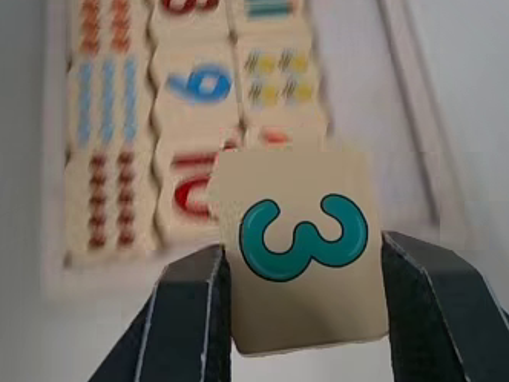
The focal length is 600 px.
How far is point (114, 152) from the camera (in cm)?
18.9
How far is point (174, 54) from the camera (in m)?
0.20
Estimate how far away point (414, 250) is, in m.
0.09
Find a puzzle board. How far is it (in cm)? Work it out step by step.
Pixel: (229, 6)
Edges: (46, 76), (425, 76)
Apparent span = 425 - 46 = 379 px
Actual span ≈ 12.8 cm
Distance from the camera = focal length × actual span / apparent span = 600 × 12.8 / 379 = 20.3 cm
